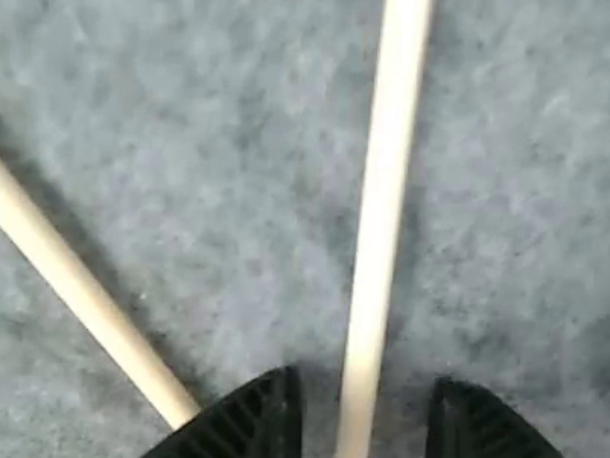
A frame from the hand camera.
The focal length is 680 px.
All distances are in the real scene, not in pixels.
> How far is point [172, 110] to point [601, 90]?
around 6.0 centimeters
> How far is point [180, 312] to point [371, 3]?
around 5.6 centimeters
> How far is point [227, 99] to point [472, 376]?
around 5.9 centimeters
> what depth is point [44, 309] at
around 11.5 centimeters
> What's the camera's distance to point [227, 99]?
around 9.9 centimeters
> Compute the depth of point [180, 312] in camera coordinates.
around 11.3 centimeters
